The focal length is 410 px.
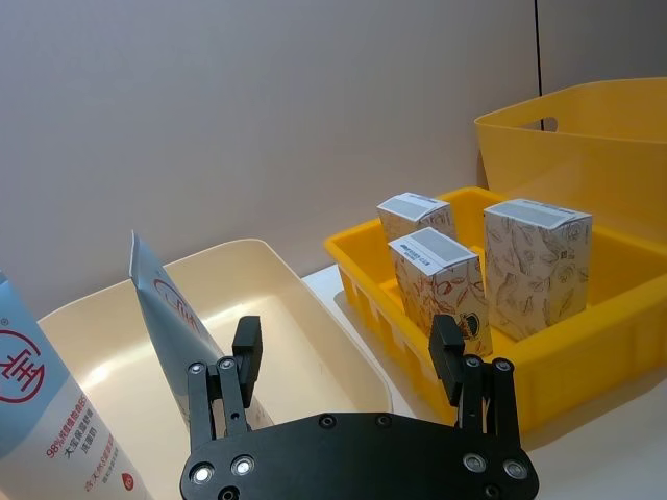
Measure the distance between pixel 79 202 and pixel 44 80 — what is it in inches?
4.41

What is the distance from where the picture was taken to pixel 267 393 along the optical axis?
0.34m

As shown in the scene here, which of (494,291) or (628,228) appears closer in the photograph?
(494,291)

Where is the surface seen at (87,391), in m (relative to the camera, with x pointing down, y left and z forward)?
(0.137, 0.242, 0.401)

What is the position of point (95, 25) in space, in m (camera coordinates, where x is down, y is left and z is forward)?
(-0.202, 0.211, 0.362)

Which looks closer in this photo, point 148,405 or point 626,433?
point 626,433

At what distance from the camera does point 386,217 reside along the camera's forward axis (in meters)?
0.37

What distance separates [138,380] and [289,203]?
24.6 centimetres

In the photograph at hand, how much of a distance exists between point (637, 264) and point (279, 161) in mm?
343

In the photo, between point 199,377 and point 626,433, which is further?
point 626,433

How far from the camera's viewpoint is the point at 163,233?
0.44 metres

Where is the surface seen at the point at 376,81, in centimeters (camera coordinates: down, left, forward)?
(-19.7, -5.1, 47.4)

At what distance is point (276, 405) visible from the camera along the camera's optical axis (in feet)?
1.06

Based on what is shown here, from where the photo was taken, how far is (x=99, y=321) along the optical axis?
1.397ft

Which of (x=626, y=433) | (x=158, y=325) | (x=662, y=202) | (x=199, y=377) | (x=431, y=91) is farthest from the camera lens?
(x=431, y=91)

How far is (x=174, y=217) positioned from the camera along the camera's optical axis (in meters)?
0.44

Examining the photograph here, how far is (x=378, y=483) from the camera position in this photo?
106 mm

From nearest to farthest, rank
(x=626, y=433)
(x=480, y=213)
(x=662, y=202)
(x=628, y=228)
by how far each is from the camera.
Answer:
(x=626, y=433)
(x=662, y=202)
(x=628, y=228)
(x=480, y=213)

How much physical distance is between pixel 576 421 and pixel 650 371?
67 mm

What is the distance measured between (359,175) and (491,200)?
165 mm

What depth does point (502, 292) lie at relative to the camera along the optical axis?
0.31 meters

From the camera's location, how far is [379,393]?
0.731 feet

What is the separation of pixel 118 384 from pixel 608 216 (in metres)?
0.49
